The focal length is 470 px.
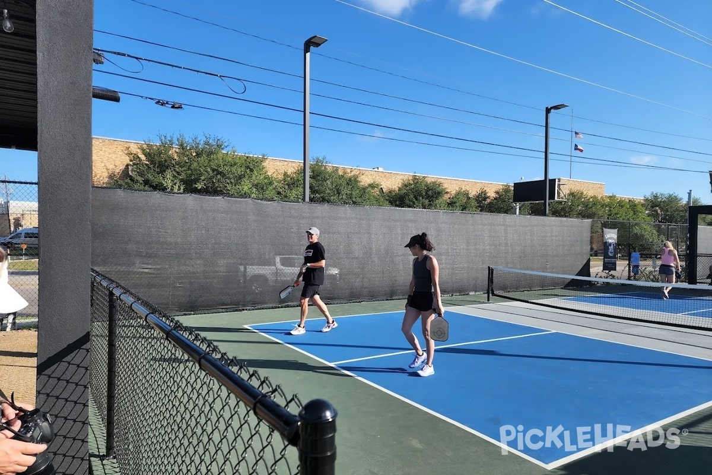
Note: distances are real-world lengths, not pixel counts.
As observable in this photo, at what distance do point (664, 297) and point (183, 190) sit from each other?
901 inches

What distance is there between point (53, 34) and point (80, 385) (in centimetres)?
217

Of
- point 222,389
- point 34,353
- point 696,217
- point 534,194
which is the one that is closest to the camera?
point 222,389

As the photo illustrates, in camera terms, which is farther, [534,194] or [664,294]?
[534,194]

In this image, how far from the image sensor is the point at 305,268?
26.5ft

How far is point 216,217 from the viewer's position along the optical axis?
1019 centimetres

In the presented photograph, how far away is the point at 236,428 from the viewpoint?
466cm

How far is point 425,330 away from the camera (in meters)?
5.94

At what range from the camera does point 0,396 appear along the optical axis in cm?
218

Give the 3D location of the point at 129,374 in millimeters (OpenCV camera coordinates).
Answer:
(-1779, 1075, 3684)

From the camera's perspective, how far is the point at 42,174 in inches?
109

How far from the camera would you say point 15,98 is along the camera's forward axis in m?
5.82

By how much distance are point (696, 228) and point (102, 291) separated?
20.4 meters

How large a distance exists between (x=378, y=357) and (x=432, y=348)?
117cm

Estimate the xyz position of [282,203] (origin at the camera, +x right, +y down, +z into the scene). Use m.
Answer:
(-1.73, -0.80, 11.04)

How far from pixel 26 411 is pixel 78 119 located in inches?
67.0

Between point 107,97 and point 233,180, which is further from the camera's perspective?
point 233,180

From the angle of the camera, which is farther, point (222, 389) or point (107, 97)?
point (107, 97)

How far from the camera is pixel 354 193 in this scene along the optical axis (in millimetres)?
31641

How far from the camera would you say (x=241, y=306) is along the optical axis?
34.5 ft

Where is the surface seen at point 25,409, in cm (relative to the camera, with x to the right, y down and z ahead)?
(-152, 79, 216)

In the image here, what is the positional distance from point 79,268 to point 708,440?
528cm

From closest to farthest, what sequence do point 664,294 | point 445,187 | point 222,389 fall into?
point 222,389 → point 664,294 → point 445,187
